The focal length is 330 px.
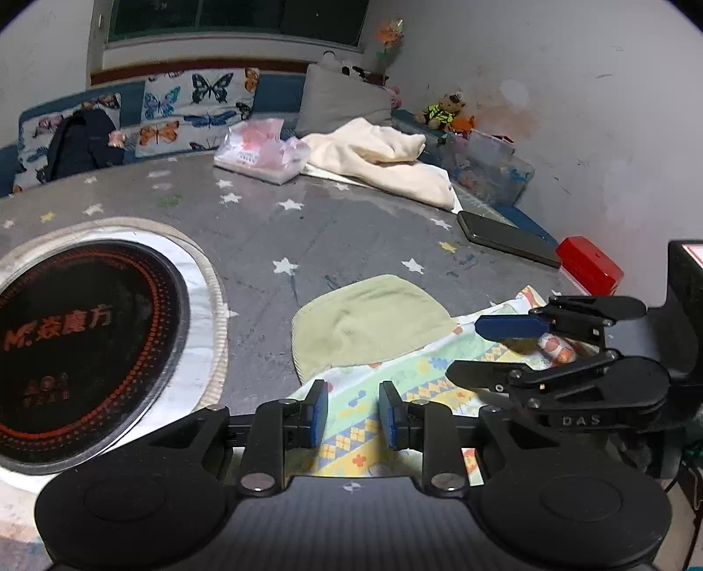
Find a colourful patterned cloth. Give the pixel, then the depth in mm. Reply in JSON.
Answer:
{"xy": [421, 377], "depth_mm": 195}

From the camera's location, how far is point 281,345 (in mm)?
216

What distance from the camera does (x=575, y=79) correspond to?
0.990 m

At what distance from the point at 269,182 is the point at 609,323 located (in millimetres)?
404

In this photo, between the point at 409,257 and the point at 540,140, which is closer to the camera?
the point at 409,257

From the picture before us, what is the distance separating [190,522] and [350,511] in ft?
0.094

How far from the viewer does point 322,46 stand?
76.62 inches

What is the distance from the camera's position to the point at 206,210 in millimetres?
321

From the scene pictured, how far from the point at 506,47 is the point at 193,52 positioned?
197.1cm

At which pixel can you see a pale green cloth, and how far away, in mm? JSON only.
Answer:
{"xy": [369, 325], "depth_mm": 222}

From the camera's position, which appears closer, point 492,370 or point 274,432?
point 274,432

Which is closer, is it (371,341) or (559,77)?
(371,341)

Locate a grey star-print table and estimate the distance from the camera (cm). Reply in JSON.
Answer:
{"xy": [351, 228], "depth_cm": 35.0}

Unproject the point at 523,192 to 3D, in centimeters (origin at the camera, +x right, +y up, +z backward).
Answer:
(88.5, 61.3, -147.0)

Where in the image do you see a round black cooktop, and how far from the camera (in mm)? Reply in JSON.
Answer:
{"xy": [84, 346], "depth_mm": 174}

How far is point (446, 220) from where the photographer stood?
1.403 ft

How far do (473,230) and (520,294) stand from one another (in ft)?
0.508

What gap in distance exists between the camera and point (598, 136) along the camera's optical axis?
1021 mm

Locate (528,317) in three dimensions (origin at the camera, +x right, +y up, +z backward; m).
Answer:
(0.130, -0.006, -0.220)

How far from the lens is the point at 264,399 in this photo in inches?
7.25

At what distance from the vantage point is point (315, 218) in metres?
0.348
